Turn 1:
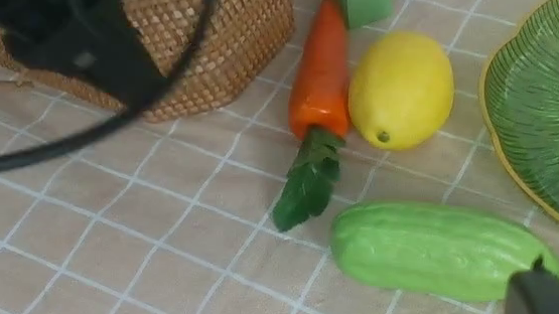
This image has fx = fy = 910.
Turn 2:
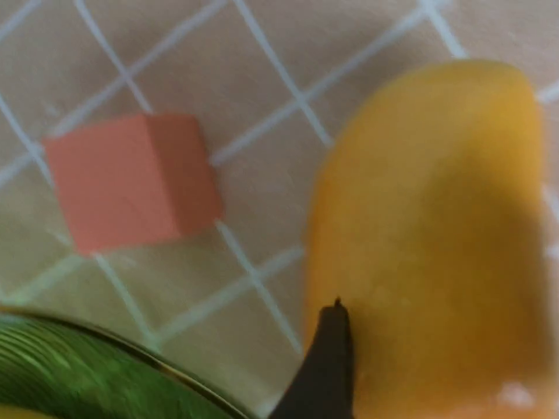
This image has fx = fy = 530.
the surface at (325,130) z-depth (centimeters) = 18.7
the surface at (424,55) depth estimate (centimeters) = 17.3
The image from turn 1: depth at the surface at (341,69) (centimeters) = 61.7
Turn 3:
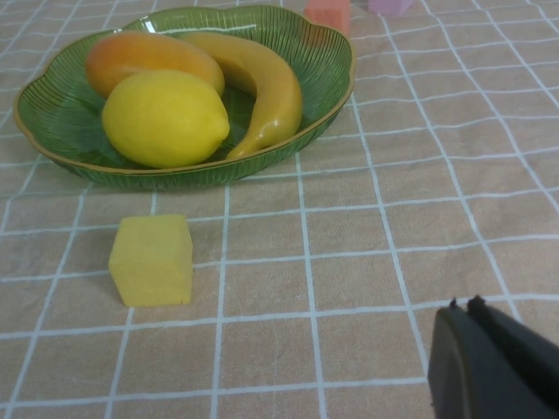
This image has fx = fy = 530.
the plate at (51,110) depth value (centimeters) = 40.9
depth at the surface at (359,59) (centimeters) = 47.5
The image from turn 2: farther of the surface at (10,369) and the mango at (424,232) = surface at (10,369)
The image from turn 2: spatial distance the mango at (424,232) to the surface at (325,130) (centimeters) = 8.1
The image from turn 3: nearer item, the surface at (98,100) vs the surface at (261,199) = surface at (261,199)
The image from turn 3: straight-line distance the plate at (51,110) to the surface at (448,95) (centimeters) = 30.8
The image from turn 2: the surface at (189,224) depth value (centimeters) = 16.7
